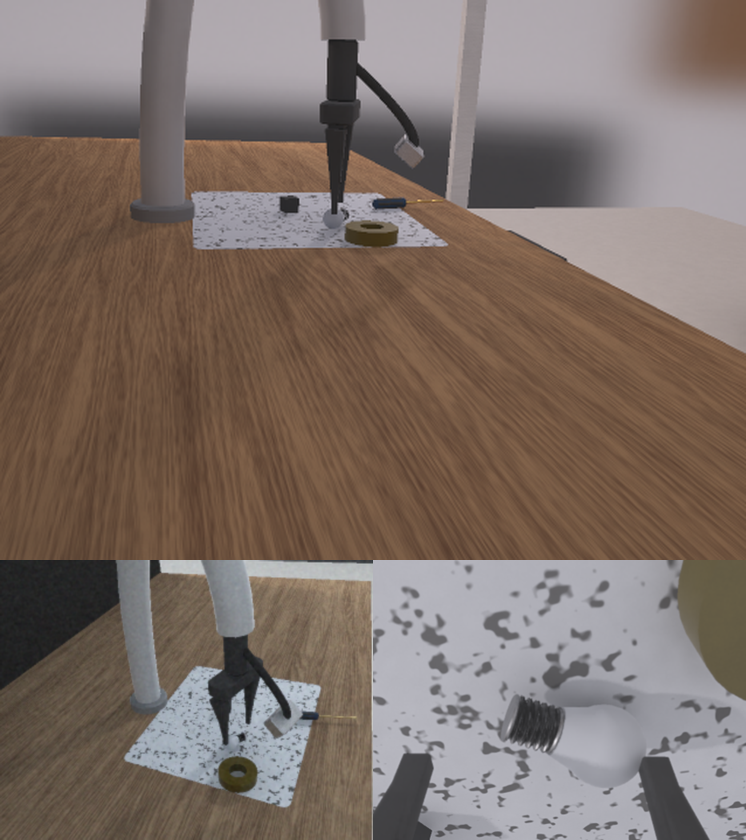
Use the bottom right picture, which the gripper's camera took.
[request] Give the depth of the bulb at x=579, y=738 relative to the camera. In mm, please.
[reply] around 113 millimetres
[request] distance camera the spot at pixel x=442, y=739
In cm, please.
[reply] around 14.4 centimetres
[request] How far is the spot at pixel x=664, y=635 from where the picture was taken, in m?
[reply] around 0.115 metres
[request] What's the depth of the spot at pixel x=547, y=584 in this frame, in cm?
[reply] around 10.4 centimetres
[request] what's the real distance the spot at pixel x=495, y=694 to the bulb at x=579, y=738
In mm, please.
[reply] around 37 millimetres
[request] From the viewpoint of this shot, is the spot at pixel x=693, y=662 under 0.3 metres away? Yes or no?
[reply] yes
